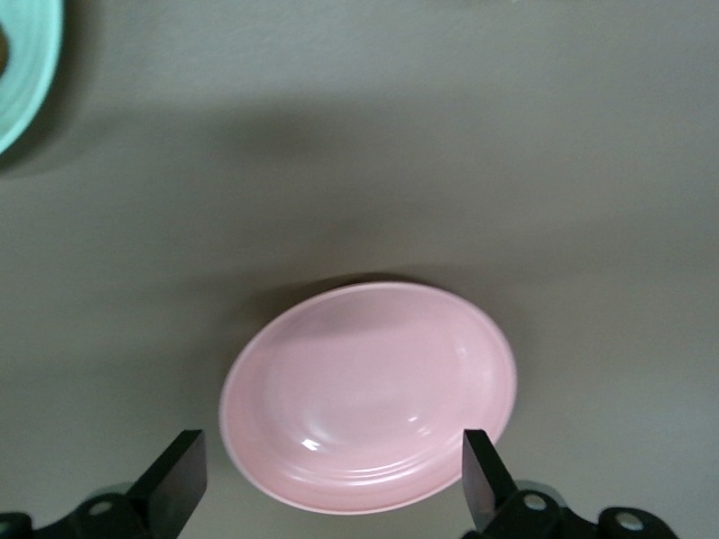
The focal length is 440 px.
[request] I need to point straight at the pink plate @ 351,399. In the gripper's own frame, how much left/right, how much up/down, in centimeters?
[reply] The alignment correction needed for the pink plate @ 351,399 in the tool frame is 0.1 centimeters right and 4.0 centimeters down.
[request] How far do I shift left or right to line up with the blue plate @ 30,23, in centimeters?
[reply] In the left-right direction, the blue plate @ 30,23 is displaced from the claw by 13.2 centimeters left.
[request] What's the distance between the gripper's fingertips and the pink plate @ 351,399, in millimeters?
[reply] The separation between the fingertips and the pink plate @ 351,399 measures 151 millimeters.
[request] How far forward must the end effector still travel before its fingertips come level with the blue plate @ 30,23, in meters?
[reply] Along the gripper's pointing direction, the blue plate @ 30,23 lies ahead of the fingertips by 0.036 meters.
